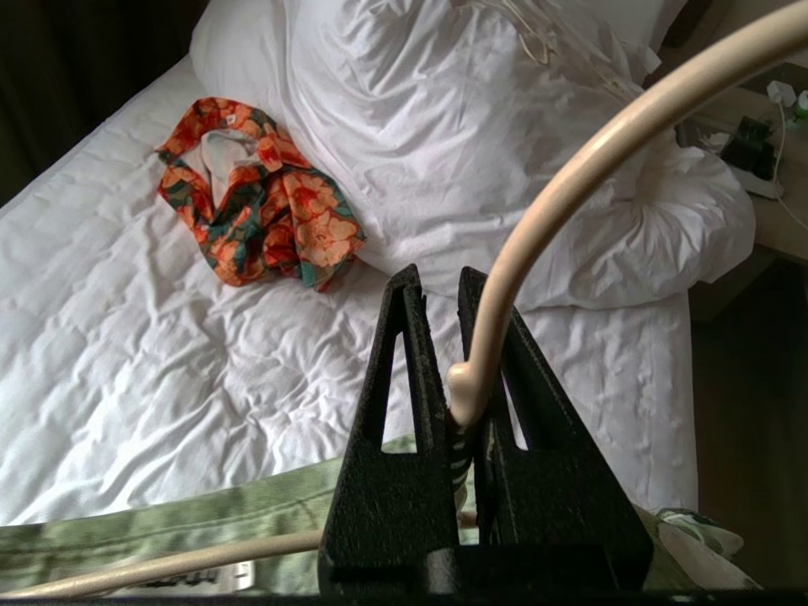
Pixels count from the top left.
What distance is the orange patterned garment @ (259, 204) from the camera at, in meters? 0.83 m
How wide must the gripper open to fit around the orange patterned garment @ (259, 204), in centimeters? 23 cm
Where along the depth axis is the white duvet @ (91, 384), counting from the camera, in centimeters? 72 cm
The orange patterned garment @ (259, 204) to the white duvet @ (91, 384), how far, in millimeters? 341 mm
